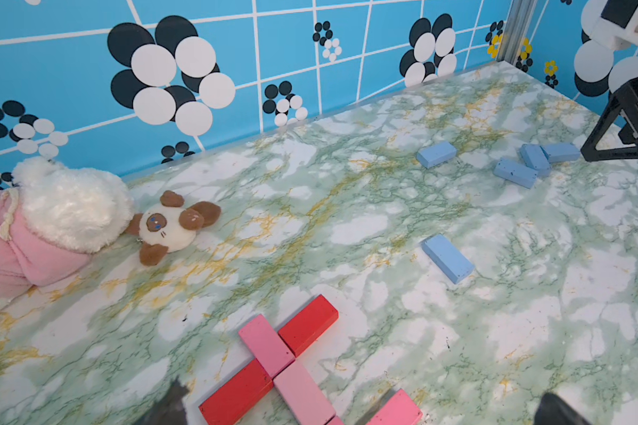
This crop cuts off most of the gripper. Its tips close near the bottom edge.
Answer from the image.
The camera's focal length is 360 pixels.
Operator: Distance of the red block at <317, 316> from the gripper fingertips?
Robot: 0.301 m.
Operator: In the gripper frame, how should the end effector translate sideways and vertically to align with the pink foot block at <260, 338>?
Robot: 0.096 m to the left, then 0.190 m down.
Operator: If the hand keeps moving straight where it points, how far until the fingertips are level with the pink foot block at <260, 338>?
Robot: 0.211 m.
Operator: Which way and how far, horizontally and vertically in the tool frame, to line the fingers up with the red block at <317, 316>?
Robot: 0.039 m to the left, then 0.184 m down.
